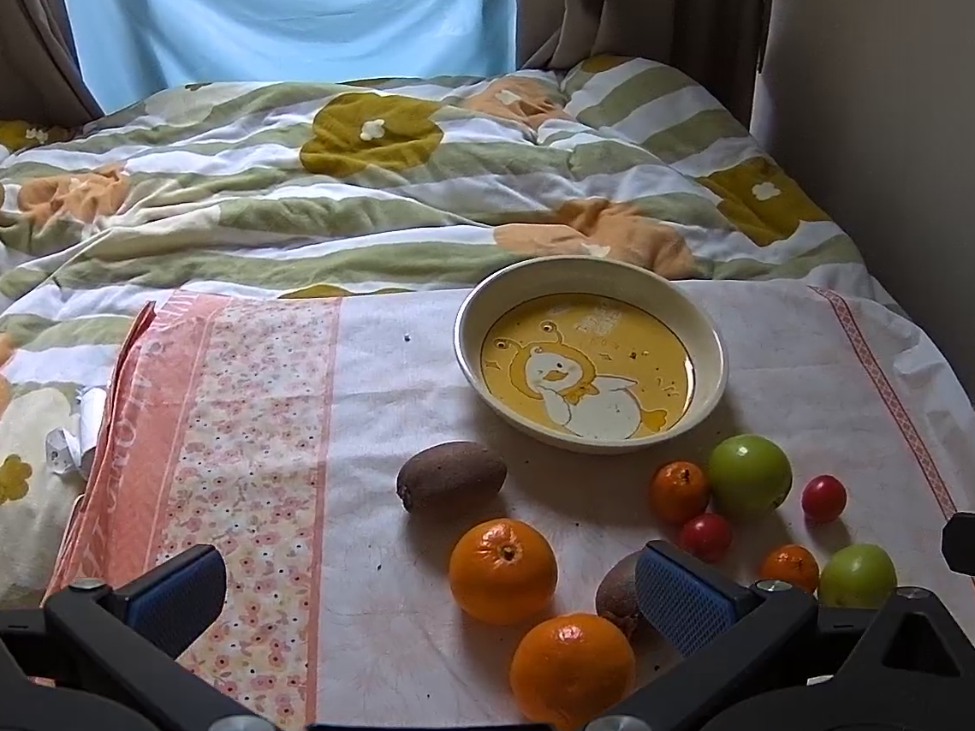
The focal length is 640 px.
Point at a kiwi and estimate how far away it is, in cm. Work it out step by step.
Pixel: (456, 476)
Edge pixels: (398, 476), (505, 476)
Apparent span = 505 - 398 = 107 px
Actual span: about 6.4 cm
Distance from the camera = focal length * actual span / apparent span = 640 * 6.4 / 107 = 38.3 cm
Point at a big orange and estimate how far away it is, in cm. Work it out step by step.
Pixel: (504, 573)
Edge pixels: (450, 584), (554, 558)
Apparent span = sqrt((554 - 450)^2 + (584 - 558)^2) = 107 px
Actual span: about 5.6 cm
Distance from the camera = focal length * actual span / apparent span = 640 * 5.6 / 107 = 33.5 cm
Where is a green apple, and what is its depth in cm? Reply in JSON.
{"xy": [746, 468], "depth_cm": 34.9}
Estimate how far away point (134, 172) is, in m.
1.03
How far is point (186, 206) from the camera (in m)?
0.98
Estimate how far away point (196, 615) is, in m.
0.13
